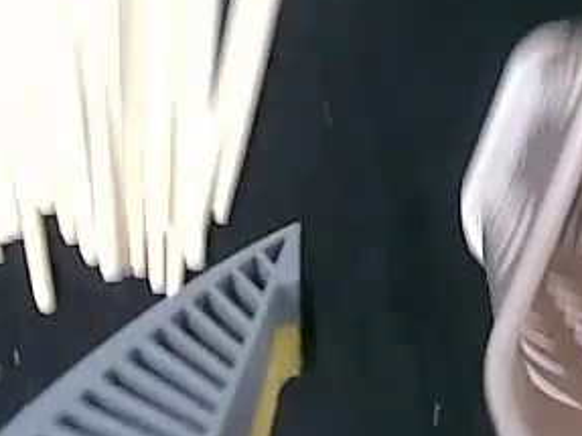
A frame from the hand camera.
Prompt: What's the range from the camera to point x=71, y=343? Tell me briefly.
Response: Estimated at 12.5 inches.

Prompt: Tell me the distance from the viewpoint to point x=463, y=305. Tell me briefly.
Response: 11.3 inches.

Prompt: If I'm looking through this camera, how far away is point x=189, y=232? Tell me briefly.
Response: That's 12.1 inches.

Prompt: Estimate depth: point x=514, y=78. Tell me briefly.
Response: I'd estimate 11.0 inches.

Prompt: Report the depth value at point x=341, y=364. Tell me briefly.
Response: Around 11.7 inches.

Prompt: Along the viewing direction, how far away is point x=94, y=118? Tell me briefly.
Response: It's about 12.3 inches away.

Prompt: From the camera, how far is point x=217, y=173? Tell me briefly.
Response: The camera is 12.0 inches from point x=217, y=173.

